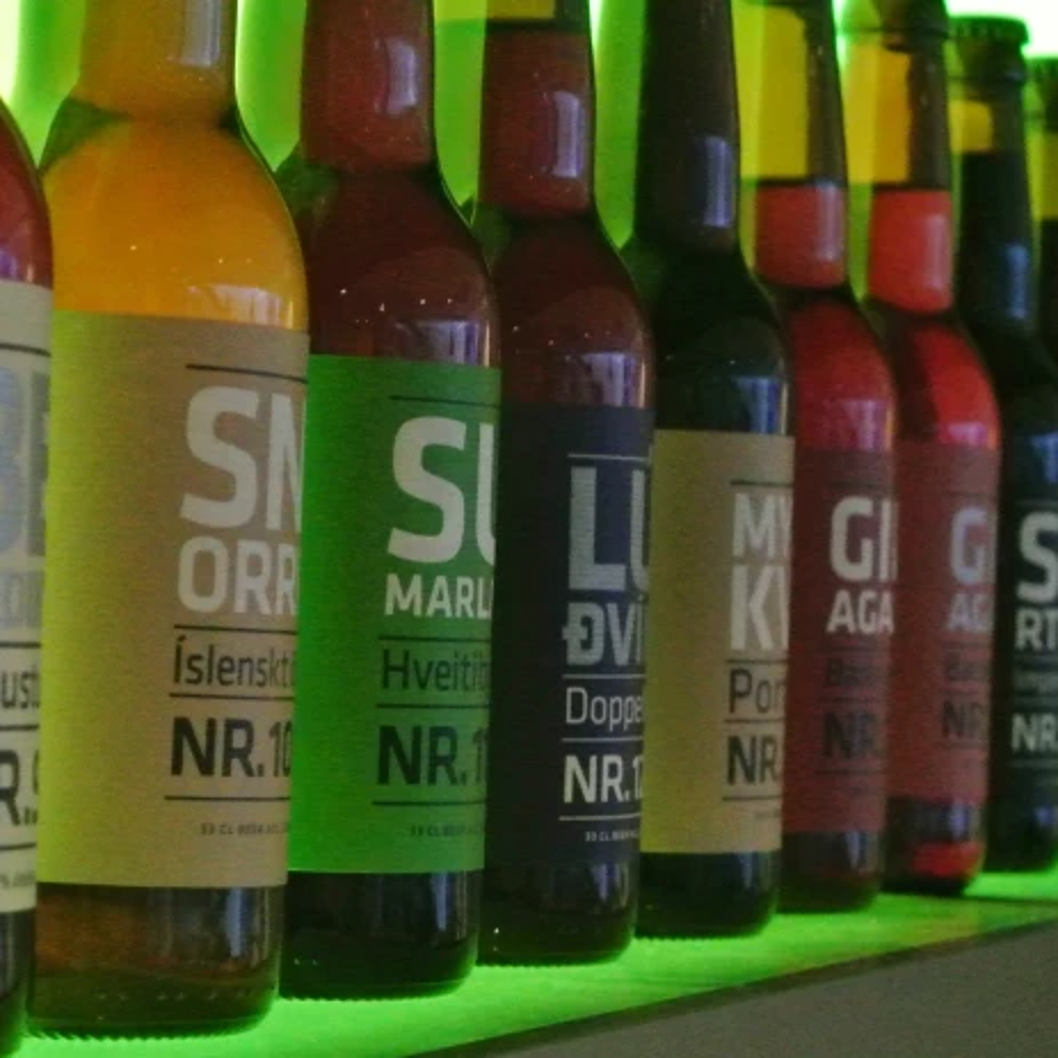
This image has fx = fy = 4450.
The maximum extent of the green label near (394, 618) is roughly 3.8 inches.
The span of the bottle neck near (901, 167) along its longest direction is 2.8 inches.
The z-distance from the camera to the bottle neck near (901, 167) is 44.3 inches.
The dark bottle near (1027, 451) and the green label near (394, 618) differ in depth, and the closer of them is the green label.
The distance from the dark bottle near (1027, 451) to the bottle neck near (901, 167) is 3.2 inches.
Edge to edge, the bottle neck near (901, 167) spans 1.0 inches.
